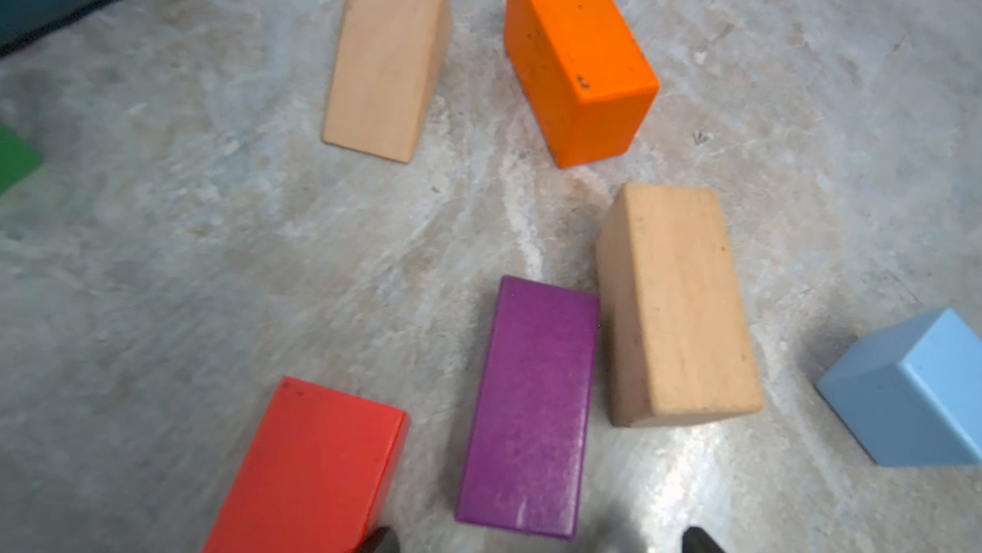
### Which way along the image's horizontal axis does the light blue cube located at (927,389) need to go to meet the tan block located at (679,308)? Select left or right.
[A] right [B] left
B

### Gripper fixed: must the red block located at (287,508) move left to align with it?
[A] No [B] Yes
A

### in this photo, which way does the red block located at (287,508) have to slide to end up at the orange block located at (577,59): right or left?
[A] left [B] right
B

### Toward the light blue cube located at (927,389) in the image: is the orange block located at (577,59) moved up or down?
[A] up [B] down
B

